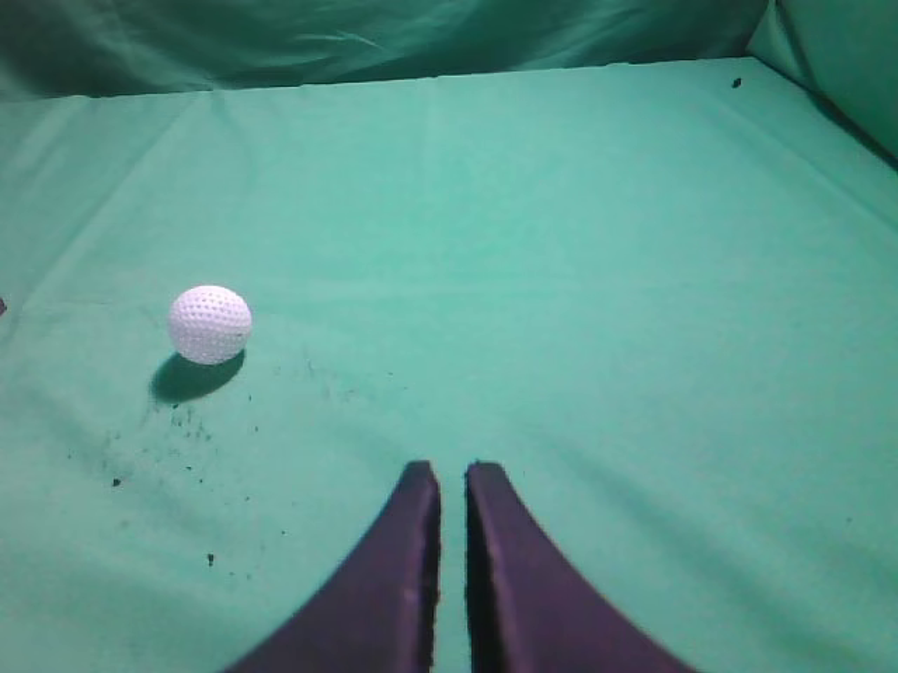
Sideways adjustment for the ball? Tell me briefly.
11 centimetres left or so.
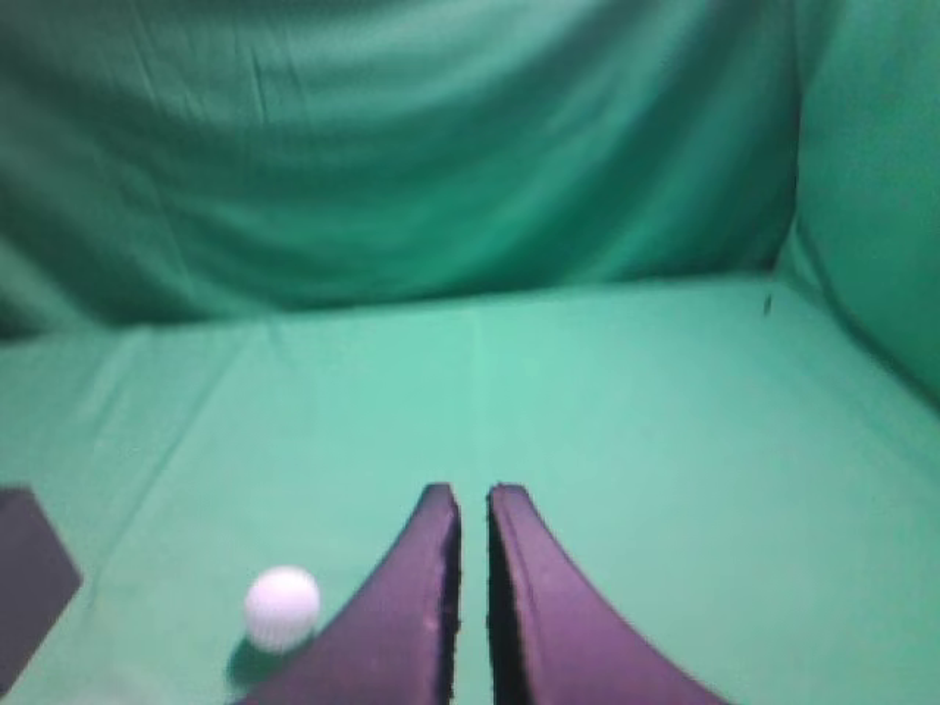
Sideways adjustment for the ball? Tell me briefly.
9 centimetres left or so.
